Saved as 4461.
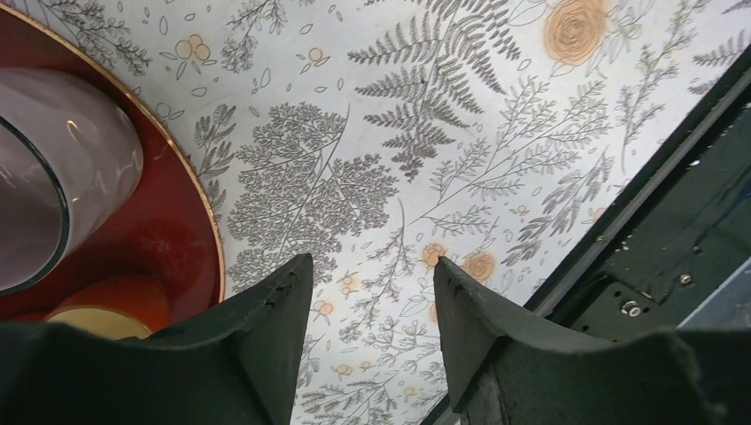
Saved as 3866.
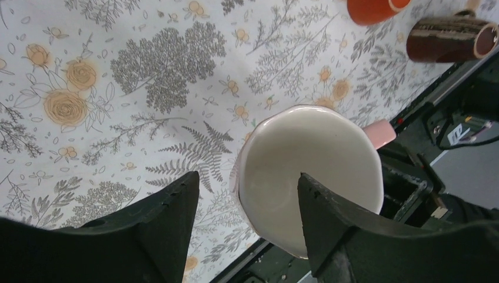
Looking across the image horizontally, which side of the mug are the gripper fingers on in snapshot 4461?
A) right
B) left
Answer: A)
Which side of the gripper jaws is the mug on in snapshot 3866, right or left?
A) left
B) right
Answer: B)
